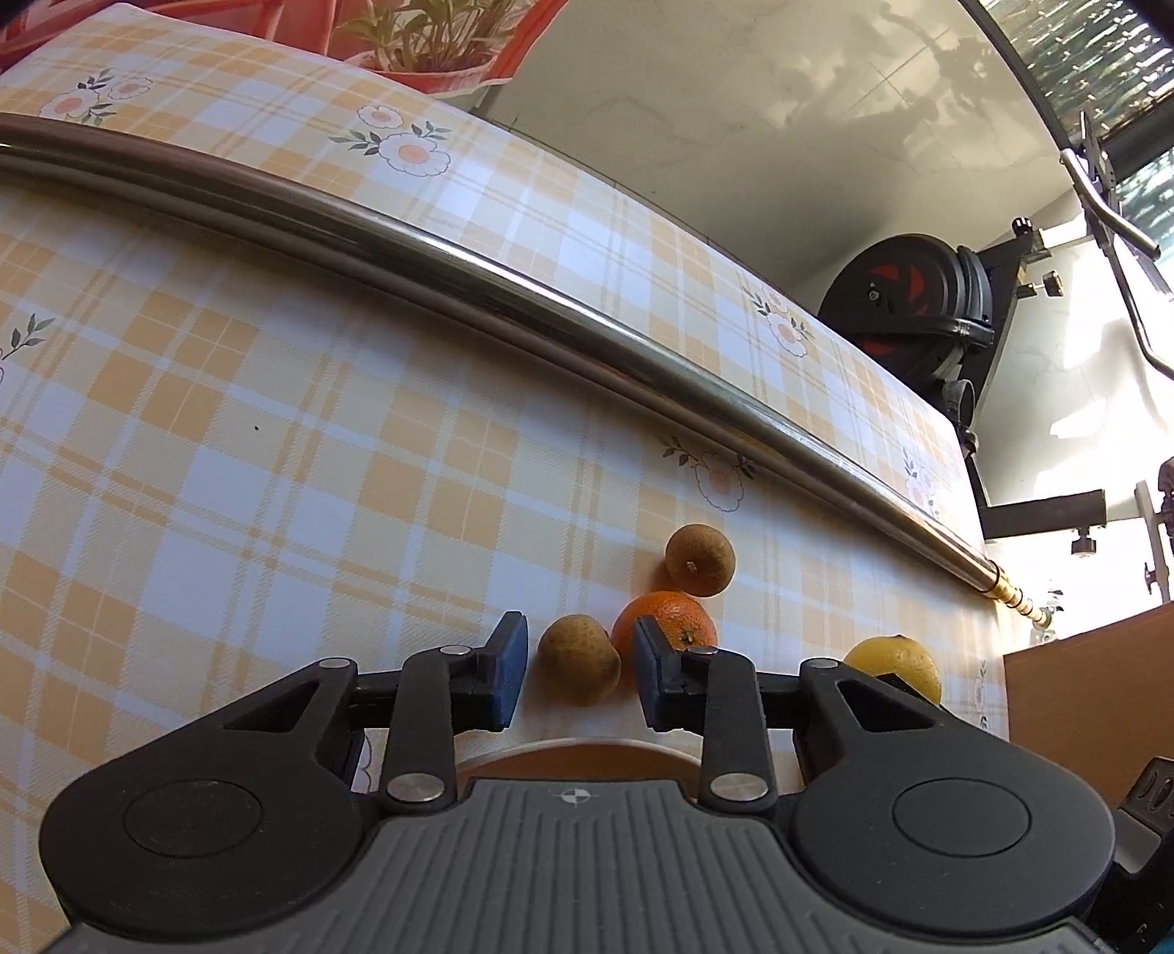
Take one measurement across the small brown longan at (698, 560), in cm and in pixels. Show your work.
Real size: about 2.8 cm
Opposite edges: (665, 560), (735, 560)
Apparent size = 735 - 665 = 70 px
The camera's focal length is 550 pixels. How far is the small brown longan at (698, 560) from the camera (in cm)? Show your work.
Depth = focal length * real size / apparent size = 550 * 2.8 / 70 = 22.0 cm
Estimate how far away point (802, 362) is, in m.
0.352
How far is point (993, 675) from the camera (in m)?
0.376
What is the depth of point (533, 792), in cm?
6.1
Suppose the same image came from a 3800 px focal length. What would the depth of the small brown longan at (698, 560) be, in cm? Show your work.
Depth = focal length * real size / apparent size = 3800 * 2.8 / 70 = 152.0 cm
